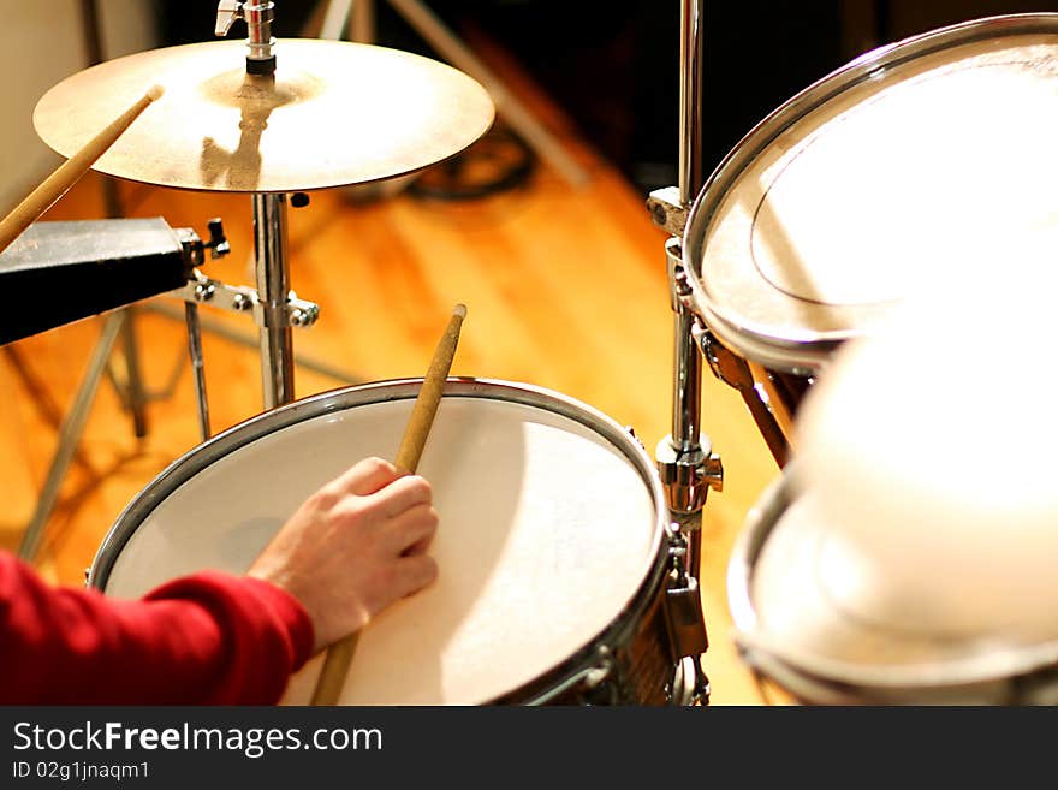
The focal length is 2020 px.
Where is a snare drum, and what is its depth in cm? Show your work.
Location: (493, 542)
Endpoints: (147, 489), (666, 586)
Apparent size = sqrt((666 - 147)**2 + (586 - 489)**2) = 528 px
Real size ~ 32.6 cm
Distance = focal length * real size / apparent size = 2020 * 32.6 / 528 = 124.7 cm
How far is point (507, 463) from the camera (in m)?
1.309
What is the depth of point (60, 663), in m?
1.046
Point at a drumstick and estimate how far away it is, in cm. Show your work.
Location: (402, 463)
Endpoints: (322, 701), (459, 304)
Apparent size = sqrt((459 - 322)**2 + (701 - 304)**2) = 420 px
Real size ~ 26.3 cm
Distance = focal length * real size / apparent size = 2020 * 26.3 / 420 = 126.5 cm
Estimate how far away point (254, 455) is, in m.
1.326
